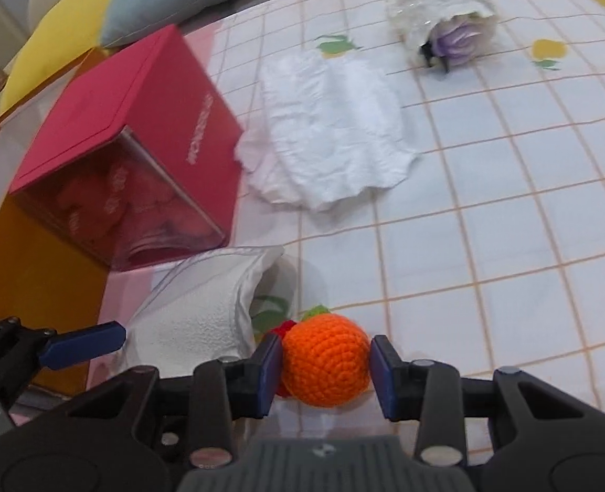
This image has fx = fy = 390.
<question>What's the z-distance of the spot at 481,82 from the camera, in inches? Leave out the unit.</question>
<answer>10</answer>
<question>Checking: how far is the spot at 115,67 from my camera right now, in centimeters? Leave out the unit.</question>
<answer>23</answer>
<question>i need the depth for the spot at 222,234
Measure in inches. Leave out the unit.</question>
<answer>10</answer>
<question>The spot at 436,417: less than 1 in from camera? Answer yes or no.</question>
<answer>no</answer>
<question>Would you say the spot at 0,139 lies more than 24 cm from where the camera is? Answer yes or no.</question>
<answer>yes</answer>
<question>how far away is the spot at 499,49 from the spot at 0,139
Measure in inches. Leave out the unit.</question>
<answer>22</answer>
